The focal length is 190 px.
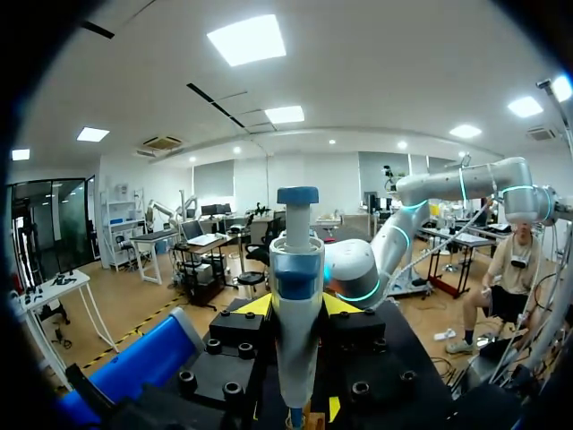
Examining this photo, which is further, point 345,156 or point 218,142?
point 345,156

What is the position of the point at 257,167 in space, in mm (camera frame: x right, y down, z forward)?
(-1113, -1646, 5261)

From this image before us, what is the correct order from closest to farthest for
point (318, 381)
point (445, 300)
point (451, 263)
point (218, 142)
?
1. point (318, 381)
2. point (445, 300)
3. point (451, 263)
4. point (218, 142)

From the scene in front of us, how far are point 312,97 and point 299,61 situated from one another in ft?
2.802

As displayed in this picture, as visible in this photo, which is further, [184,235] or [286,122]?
[286,122]

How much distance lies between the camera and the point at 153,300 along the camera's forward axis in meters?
1.863

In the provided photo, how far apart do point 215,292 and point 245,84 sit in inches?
106.59

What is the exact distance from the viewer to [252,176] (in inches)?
208.96

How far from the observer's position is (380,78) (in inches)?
62.94

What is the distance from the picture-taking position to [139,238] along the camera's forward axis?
2310 millimetres

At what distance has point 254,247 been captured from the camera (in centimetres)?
269.7

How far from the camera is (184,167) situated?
525.8cm

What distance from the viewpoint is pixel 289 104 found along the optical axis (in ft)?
8.047

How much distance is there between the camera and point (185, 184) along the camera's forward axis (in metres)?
5.599

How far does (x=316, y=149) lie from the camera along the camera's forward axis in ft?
15.844

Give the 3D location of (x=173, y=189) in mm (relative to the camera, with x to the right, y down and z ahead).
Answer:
(-3838, -1080, 4992)

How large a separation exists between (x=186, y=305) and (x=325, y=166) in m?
4.663

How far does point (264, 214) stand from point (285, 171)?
4.544 feet

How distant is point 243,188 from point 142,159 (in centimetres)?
317.5

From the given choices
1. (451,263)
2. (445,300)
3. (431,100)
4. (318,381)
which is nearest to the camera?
(318,381)

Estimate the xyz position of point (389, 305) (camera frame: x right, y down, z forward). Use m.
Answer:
(0.382, 0.330, 0.655)

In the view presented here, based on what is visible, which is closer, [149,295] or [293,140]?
[149,295]

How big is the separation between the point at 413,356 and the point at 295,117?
3348 mm
